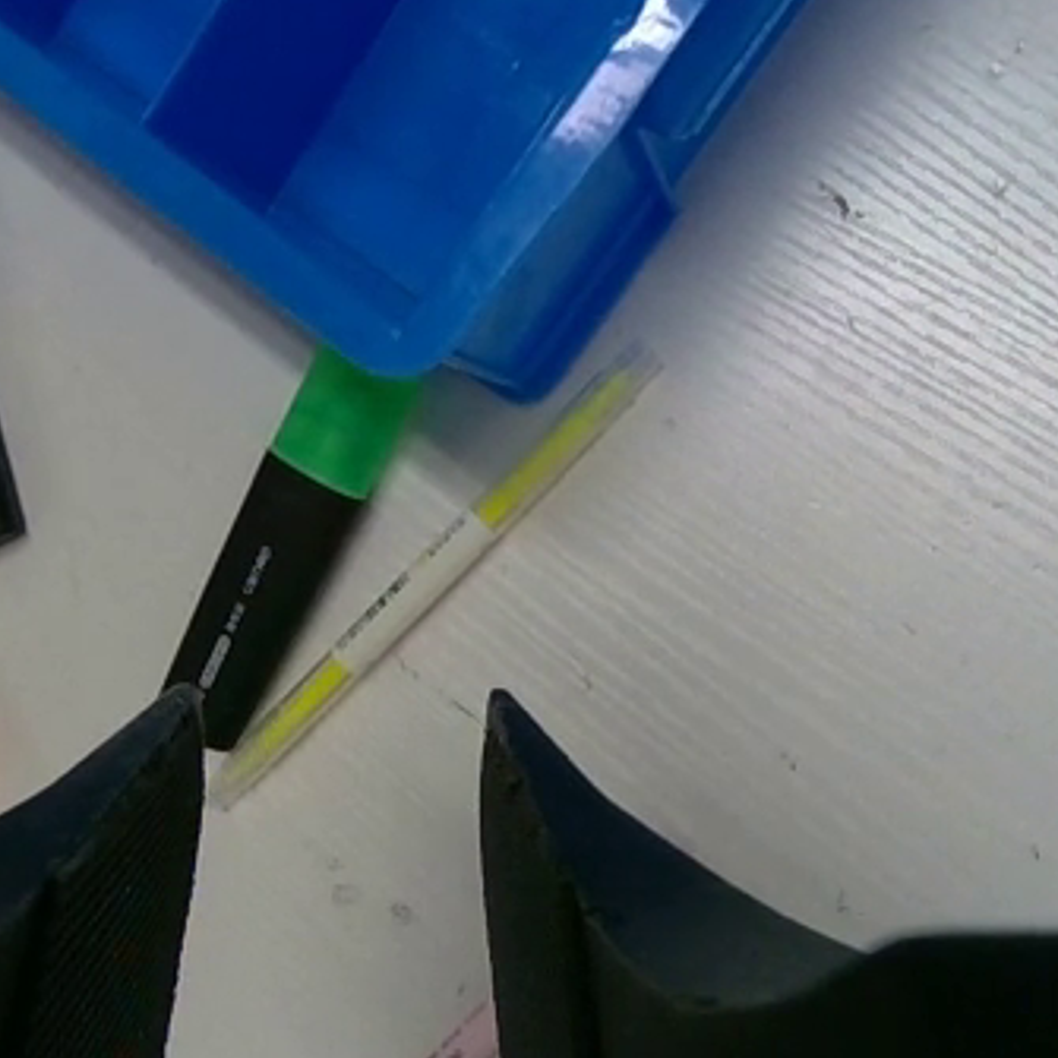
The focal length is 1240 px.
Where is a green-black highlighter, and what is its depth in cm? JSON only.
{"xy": [333, 450], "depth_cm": 28.6}
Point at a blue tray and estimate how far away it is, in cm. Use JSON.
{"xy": [415, 52], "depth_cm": 28.7}
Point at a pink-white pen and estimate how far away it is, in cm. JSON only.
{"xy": [465, 1056], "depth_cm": 29.1}
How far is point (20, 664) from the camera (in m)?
0.338
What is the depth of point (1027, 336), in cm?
24.5
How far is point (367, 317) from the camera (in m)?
0.208
